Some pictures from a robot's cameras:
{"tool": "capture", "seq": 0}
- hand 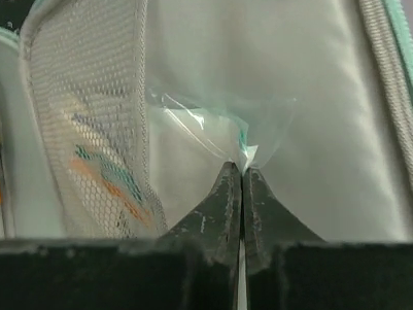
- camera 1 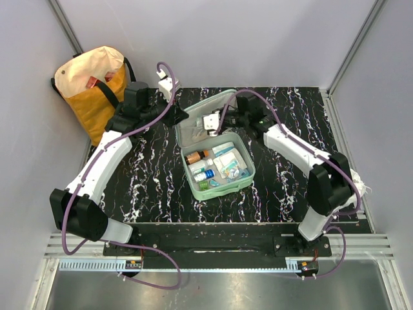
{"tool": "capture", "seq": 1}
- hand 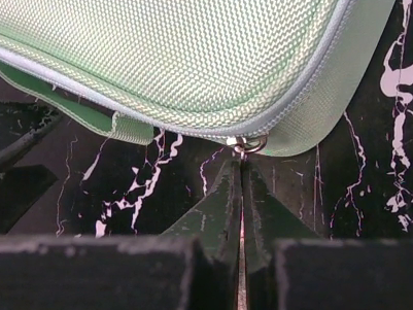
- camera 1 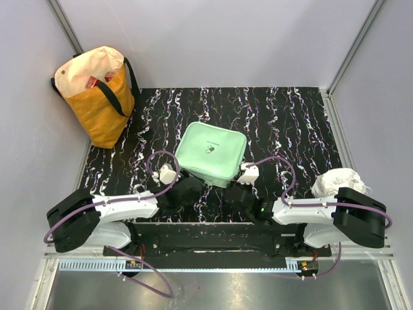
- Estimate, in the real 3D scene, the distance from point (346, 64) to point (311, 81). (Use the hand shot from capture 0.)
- The distance is about 13 mm.
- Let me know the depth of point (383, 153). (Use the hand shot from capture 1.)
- It's roughly 185 mm from the lens.
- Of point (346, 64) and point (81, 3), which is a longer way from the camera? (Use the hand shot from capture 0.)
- Point (81, 3) is the farther one.
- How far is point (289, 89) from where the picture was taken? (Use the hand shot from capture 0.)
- About 127 mm.
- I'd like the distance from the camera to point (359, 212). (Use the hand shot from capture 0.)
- 123 mm from the camera.
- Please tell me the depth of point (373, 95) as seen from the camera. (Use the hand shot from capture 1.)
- It's about 190 mm away.
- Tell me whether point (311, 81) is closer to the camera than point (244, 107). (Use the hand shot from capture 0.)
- yes
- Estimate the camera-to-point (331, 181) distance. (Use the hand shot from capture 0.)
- It's roughly 127 mm from the lens.
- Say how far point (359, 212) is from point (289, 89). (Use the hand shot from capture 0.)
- About 44 mm.
